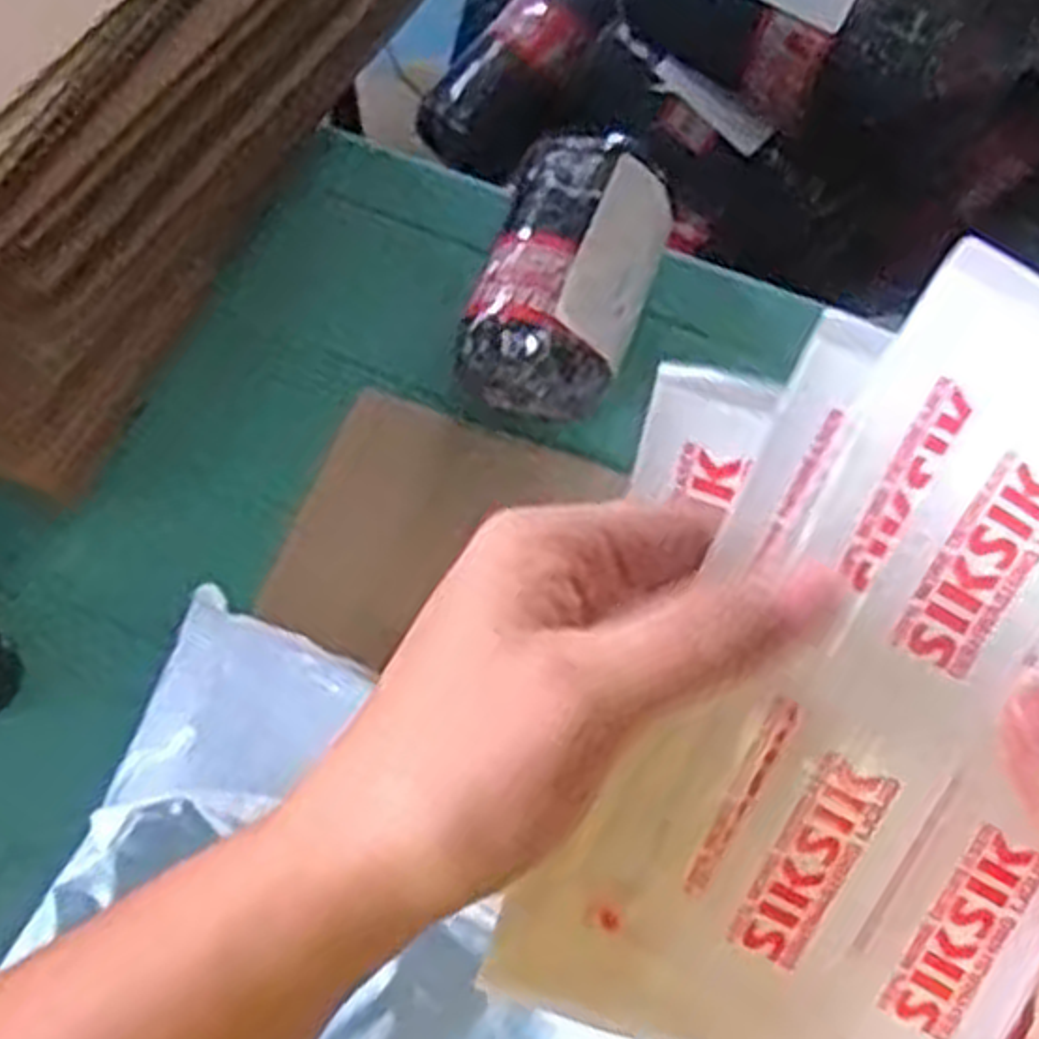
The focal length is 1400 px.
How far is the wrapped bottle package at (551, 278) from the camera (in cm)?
68.5
